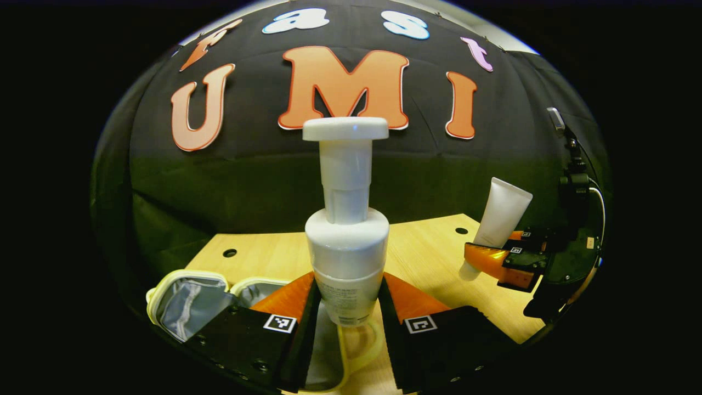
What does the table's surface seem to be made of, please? Light-coloured wood
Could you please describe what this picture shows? A fisheye view shows a gripper holding a white bottle above a table, with another gripper holding a white tube on the right and colourful letters on a black curtain behind.
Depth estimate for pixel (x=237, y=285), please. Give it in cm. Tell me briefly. 27.9cm from the camera.
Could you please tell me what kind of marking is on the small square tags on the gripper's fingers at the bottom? Black-and-white fiducial marker patterns
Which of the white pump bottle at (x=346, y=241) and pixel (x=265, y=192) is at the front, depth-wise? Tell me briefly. The white pump bottle at (x=346, y=241) sits closer.
